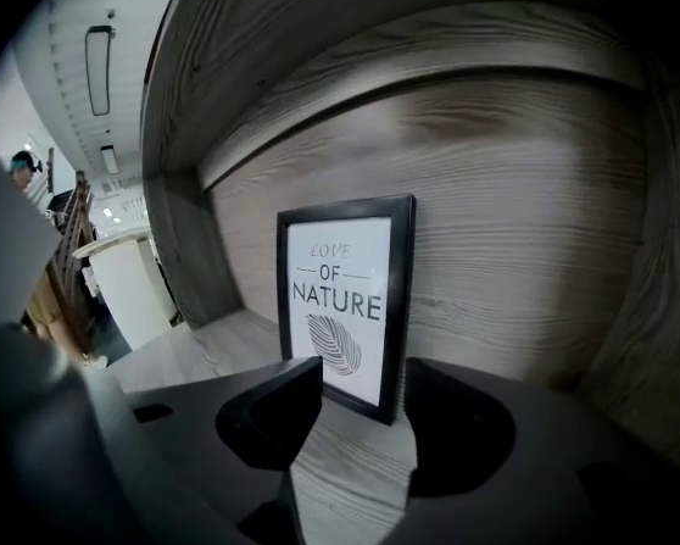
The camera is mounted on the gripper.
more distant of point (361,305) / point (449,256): Point (361,305).
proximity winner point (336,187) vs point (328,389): Point (336,187).
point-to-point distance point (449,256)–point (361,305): 8.1cm.
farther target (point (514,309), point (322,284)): Point (322,284).
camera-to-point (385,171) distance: 13.0cm.
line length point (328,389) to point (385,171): 22.4cm.
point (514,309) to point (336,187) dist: 18.3cm.
